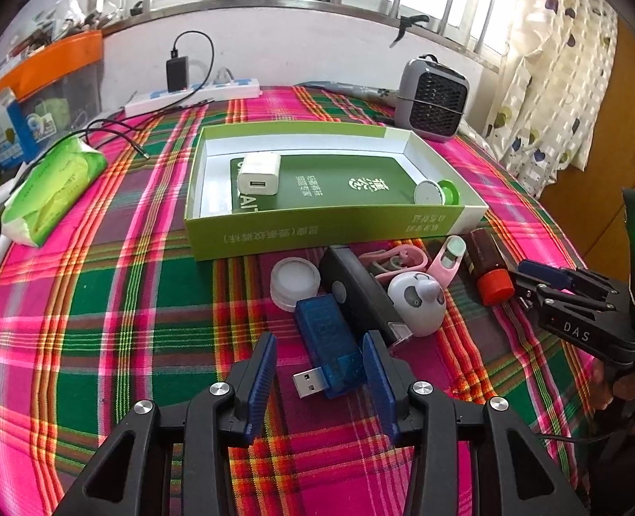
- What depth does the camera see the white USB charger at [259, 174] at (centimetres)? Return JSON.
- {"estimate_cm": 19.6}
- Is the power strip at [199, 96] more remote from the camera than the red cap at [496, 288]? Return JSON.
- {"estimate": true}
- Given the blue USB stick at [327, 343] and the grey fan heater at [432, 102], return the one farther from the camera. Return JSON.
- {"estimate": "grey fan heater"}
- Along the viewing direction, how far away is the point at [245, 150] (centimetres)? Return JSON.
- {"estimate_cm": 25.1}
